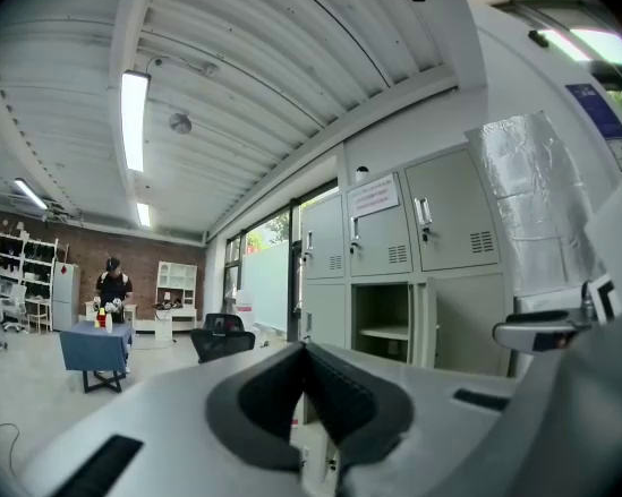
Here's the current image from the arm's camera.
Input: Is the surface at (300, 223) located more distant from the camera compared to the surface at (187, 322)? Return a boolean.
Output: False
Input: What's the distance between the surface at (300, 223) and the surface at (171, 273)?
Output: 368cm
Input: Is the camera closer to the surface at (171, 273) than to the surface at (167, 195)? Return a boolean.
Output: False
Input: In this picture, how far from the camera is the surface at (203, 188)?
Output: 240cm
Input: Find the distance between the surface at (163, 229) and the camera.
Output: 356cm
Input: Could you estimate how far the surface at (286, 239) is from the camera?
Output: 248cm
